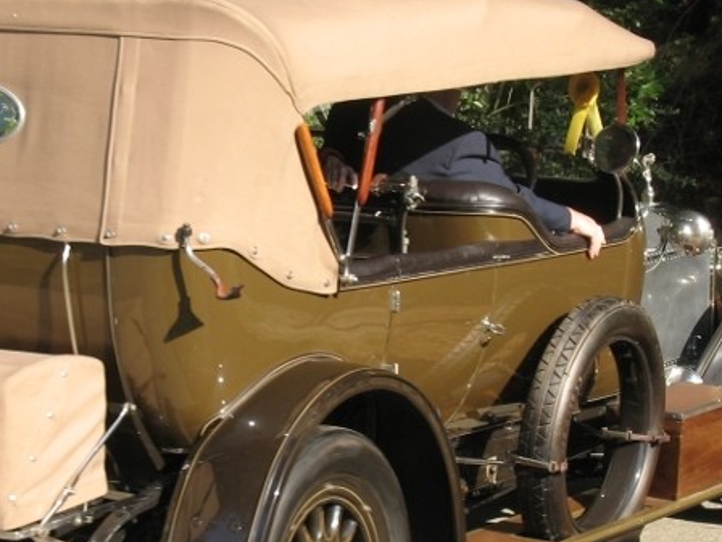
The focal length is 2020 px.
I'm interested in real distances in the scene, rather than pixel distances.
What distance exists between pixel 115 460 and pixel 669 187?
11397 mm

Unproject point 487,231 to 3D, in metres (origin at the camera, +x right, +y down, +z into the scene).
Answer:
(0.42, -0.13, 6.80)

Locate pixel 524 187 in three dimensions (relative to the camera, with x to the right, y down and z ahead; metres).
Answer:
(0.60, -0.30, 7.52)

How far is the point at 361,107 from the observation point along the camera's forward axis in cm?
767

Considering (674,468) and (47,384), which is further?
(674,468)

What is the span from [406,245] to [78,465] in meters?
1.79

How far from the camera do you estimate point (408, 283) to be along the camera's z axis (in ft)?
20.6

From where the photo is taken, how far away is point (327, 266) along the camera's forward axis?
5928 mm

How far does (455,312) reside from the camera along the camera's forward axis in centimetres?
653

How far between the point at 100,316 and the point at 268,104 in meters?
0.75

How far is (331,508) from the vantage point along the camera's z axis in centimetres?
582

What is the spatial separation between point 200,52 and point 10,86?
58 centimetres

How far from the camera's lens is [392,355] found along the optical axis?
20.7ft

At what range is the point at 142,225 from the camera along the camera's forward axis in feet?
17.9

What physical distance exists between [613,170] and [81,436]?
293cm

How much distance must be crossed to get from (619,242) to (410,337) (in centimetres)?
140

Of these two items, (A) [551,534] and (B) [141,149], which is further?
(A) [551,534]

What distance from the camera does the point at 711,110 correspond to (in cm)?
1762

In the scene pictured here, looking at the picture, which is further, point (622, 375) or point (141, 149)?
point (622, 375)

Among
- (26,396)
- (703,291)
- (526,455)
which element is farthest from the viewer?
(703,291)

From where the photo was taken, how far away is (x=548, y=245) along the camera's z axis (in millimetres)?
6955

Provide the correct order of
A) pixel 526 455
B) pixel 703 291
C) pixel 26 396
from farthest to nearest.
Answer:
pixel 703 291
pixel 526 455
pixel 26 396

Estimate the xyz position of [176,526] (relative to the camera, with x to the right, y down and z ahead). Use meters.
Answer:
(-0.50, 0.69, 5.42)
